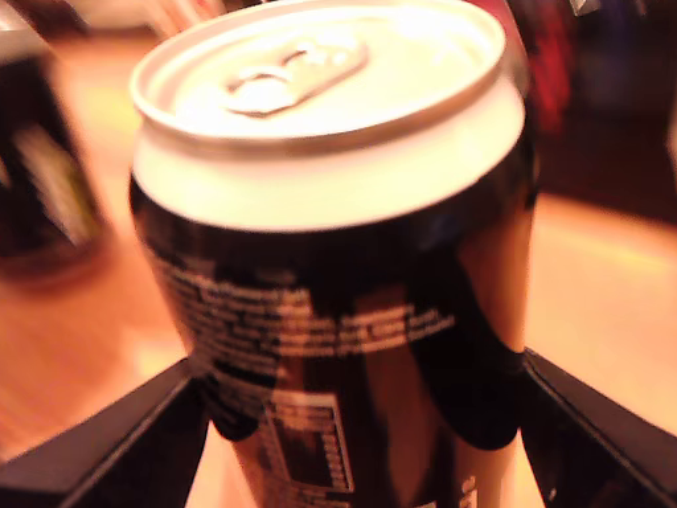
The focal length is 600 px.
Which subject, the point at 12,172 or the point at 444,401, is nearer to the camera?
the point at 444,401

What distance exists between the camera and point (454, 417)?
0.09 meters

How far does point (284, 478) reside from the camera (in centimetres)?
9.8

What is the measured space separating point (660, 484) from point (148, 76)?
9.0 centimetres

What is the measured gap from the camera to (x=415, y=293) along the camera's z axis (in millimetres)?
76

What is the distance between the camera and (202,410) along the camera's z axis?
0.12 metres

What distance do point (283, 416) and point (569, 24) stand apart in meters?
0.23

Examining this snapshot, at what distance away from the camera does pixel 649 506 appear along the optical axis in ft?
0.27

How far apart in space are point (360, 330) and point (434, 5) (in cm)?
5.7

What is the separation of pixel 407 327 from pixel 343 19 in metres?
0.06

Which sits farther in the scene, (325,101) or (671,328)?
(671,328)

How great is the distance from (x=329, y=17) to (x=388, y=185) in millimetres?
45

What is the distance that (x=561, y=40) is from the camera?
0.25m

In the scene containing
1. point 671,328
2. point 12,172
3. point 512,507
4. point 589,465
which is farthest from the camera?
point 12,172

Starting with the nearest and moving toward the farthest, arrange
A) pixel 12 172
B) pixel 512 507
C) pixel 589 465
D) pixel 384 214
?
1. pixel 384 214
2. pixel 589 465
3. pixel 512 507
4. pixel 12 172

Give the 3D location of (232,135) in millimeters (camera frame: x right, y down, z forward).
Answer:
(-13, -14, 72)

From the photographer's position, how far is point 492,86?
80 mm

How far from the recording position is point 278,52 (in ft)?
0.30

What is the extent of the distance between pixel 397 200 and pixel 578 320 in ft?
0.66

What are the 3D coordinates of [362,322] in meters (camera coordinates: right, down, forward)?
(0.003, 0.009, 0.076)

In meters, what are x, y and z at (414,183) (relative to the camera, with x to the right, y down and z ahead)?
(0.009, -0.009, 0.072)

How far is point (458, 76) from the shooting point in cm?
7.9

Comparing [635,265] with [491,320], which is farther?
[635,265]
